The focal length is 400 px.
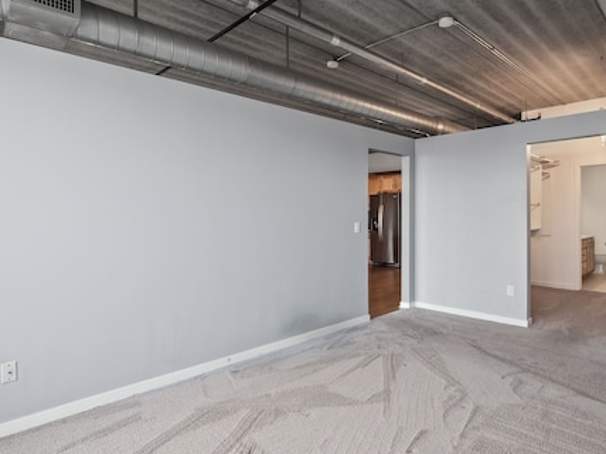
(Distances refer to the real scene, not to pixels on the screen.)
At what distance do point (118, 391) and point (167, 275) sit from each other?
2.79 ft

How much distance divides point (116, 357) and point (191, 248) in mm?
917

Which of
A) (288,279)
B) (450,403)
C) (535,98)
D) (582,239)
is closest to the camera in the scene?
(450,403)

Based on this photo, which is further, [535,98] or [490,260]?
[535,98]

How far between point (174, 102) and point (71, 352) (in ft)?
6.26

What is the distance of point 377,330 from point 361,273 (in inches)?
27.0

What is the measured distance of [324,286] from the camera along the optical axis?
4301 millimetres

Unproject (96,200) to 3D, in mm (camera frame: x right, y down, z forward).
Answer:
(-1379, -188, 2943)

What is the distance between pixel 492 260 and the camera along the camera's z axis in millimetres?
4589

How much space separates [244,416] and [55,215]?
176 centimetres

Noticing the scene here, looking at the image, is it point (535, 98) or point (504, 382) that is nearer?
point (504, 382)

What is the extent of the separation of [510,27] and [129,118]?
130 inches

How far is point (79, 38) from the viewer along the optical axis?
8.44 ft

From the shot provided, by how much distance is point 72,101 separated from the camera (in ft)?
9.28

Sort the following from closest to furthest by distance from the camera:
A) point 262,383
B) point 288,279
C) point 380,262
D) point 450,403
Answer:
point 450,403 → point 262,383 → point 288,279 → point 380,262

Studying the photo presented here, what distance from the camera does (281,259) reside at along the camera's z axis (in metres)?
3.94

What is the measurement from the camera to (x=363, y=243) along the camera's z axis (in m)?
4.68

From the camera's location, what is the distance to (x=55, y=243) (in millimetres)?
2804

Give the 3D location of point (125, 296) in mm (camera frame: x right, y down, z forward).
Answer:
(-1246, 494, 3073)

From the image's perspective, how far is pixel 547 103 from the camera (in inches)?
225

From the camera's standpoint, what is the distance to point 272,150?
384cm

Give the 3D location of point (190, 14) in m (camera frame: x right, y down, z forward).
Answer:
(-0.94, -1.83, 3.56)

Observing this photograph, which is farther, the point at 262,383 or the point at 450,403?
the point at 262,383
